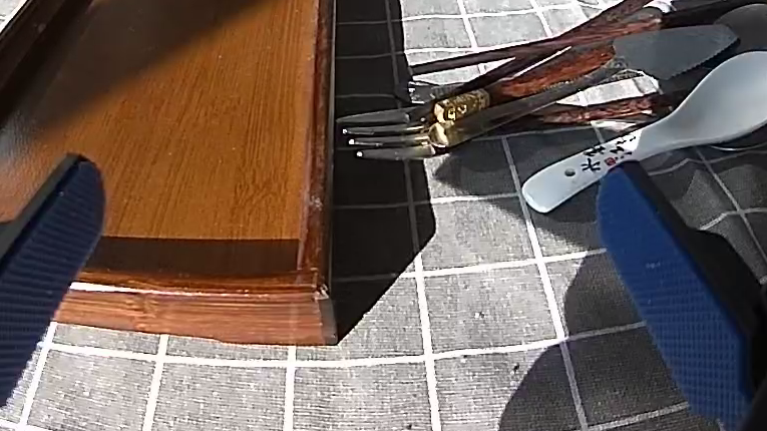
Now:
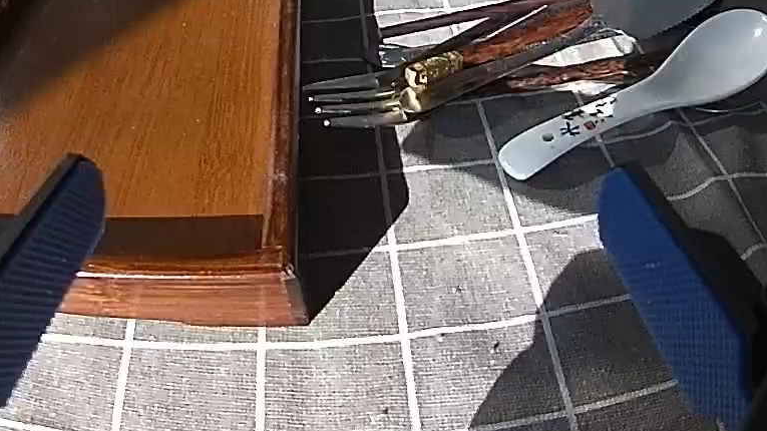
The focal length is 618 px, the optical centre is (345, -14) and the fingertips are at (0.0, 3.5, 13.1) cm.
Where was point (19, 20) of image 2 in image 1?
[55, 45]
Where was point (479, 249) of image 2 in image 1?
[502, 276]
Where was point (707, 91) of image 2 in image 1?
[723, 130]
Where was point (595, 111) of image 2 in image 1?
[615, 148]
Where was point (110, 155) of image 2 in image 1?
[147, 179]
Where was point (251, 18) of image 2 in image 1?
[285, 52]
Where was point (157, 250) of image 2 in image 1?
[194, 269]
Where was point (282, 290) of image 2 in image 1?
[314, 309]
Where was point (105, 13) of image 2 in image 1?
[141, 42]
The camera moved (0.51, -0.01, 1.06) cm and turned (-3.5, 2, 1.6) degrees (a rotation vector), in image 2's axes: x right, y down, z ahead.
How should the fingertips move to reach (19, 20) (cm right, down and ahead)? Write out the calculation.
Match in image 1: (55, 45)
Lens distortion: too large to triangulate
Depth by eye ≈ 29.8 cm
Right of the camera ≈ -17.5 cm
Down from the camera ≈ 1.8 cm
From the fingertips = (right, down, depth) - fingertips = (-17.5, 1.8, 29.8) - (0.0, 3.5, 13.1) = (-17.5, -1.7, 16.7) cm
Would closing now pinch that exact spot? no
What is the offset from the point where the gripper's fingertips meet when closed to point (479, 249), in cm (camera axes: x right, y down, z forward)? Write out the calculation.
Match in image 1: (502, 276)
Lens distortion: too large to triangulate
Depth by eye ≈ 18.0 cm
Right of the camera ≈ 4.3 cm
Down from the camera ≈ 8.3 cm
From the fingertips = (right, down, depth) - fingertips = (4.3, 8.3, 18.0) - (0.0, 3.5, 13.1) = (4.3, 4.8, 4.9) cm
Would closing now pinch that exact spot? no
